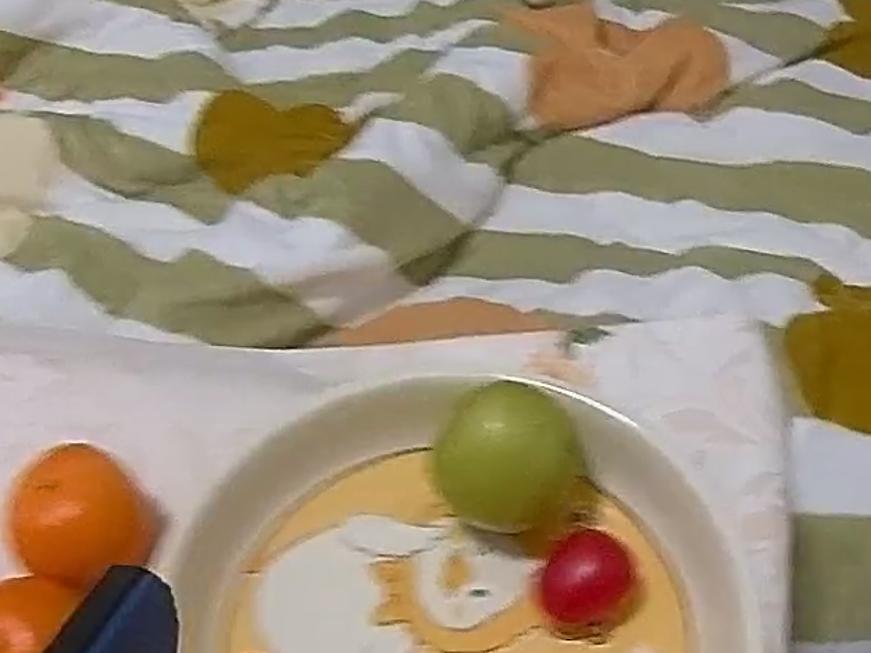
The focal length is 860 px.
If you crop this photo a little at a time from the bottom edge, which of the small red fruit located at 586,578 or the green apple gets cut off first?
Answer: the small red fruit
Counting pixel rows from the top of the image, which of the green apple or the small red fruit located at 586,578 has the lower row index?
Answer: the green apple
